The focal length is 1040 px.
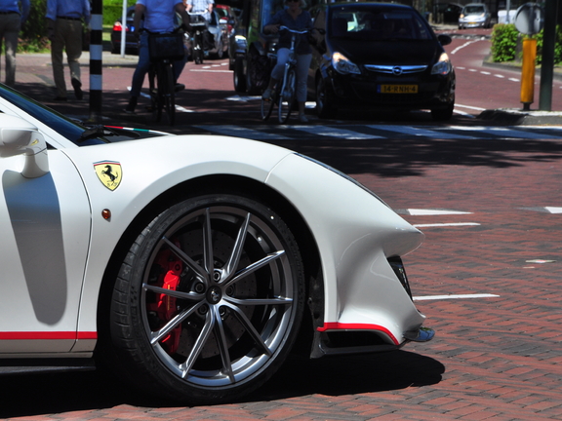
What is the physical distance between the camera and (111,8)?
2026 inches

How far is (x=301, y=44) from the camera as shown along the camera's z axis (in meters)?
14.3

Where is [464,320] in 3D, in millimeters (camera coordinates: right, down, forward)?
(890, 531, 5037)

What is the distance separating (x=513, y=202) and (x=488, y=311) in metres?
3.84

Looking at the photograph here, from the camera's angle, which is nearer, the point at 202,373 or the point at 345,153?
the point at 202,373

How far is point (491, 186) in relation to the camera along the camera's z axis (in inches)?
386

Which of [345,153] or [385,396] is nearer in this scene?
[385,396]

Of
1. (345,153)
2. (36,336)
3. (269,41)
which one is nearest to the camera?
(36,336)

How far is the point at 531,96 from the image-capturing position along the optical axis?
1699cm

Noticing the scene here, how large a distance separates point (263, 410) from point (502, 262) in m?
3.27

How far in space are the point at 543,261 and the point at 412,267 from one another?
0.88 meters

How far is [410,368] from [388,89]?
11661 mm

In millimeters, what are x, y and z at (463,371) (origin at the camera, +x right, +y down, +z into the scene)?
(726, 641, 4131)

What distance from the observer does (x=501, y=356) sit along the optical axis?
4369 millimetres

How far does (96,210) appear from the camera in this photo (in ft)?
11.0

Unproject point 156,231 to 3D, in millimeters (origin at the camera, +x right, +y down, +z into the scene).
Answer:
(-409, 69, 3427)

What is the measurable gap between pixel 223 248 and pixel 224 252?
14 millimetres

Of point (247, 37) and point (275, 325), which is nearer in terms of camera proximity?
point (275, 325)

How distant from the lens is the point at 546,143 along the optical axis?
13665 mm

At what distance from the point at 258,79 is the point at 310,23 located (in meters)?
5.33

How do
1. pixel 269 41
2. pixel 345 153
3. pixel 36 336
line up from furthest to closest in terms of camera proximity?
pixel 269 41
pixel 345 153
pixel 36 336

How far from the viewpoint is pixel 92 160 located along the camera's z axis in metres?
3.44

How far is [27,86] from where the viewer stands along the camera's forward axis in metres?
19.8
